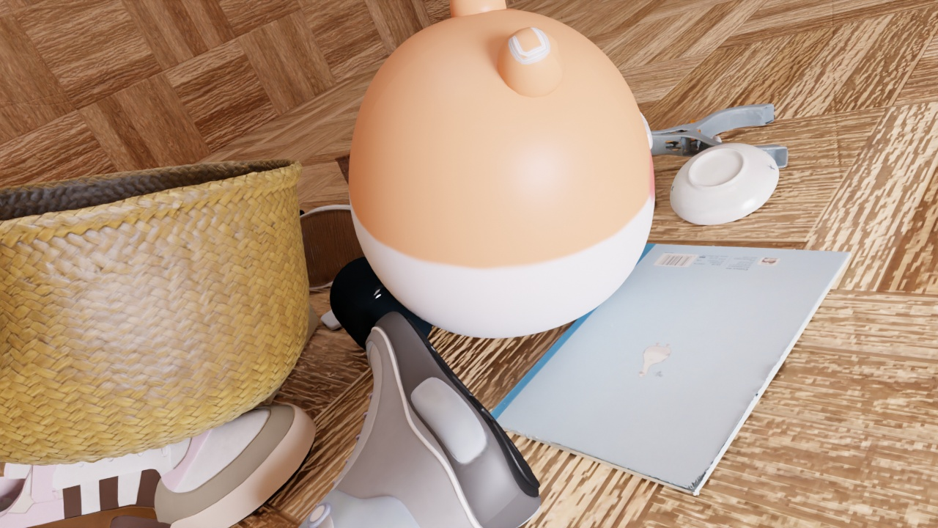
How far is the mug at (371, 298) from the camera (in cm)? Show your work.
Opposite edges: (352, 261), (426, 337)
Real size ≈ 10.8 cm
Size in pixels = √((426 − 352)² + (337 − 261)²) = 106 px
Focal length ≈ 670 px
Distance = focal length × real size / size in pixels = 670 × 10.8 / 106 = 68.3 cm
